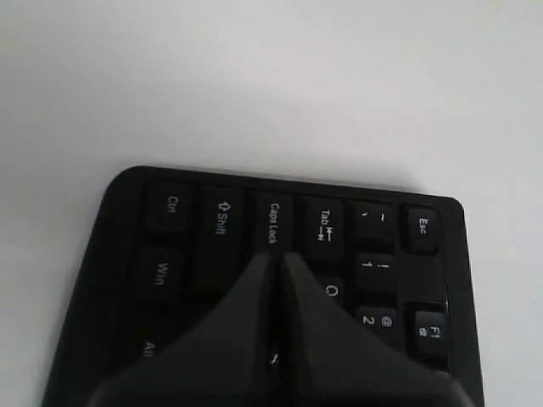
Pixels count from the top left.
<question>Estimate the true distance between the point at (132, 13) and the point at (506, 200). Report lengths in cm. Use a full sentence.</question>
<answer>Between the point at (132, 13) and the point at (506, 200), the distance is 19.5 centimeters.</answer>
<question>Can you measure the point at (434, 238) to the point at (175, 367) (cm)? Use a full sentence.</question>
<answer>Measured point to point, the point at (434, 238) and the point at (175, 367) are 12.5 centimeters apart.</answer>
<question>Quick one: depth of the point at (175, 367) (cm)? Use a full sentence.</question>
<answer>Relative to the camera, the point at (175, 367) sits at a depth of 6.1 centimeters.</answer>
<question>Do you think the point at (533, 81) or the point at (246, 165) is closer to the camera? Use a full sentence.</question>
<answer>Between the point at (533, 81) and the point at (246, 165), the lens is nearest to the point at (246, 165).</answer>
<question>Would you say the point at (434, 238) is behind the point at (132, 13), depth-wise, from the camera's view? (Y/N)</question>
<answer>N.</answer>
